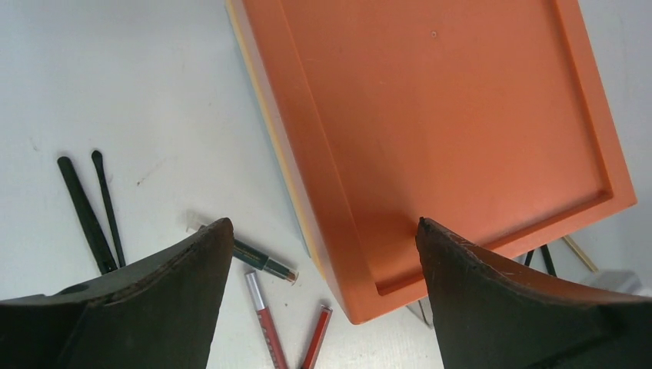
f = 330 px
Tell me the distance from the viewpoint to the spot at pixel (377, 274). 0.147 metres
What depth would a depth sensor at the camera report for the spot at pixel (503, 43)? 0.161 metres
Ranking the spot at pixel (450, 323) and the spot at pixel (171, 177) by distance from the camera, which comes out farther? the spot at pixel (171, 177)
Looking at this photo, is the spot at pixel (600, 57) farther from the camera than the spot at pixel (431, 22)? Write 1 for yes and 0 for no. 1
Distance between the spot at pixel (600, 57) and the spot at pixel (352, 276) please 0.498 metres
How far off is the spot at pixel (352, 276) from whoever took this picture? 0.143 metres
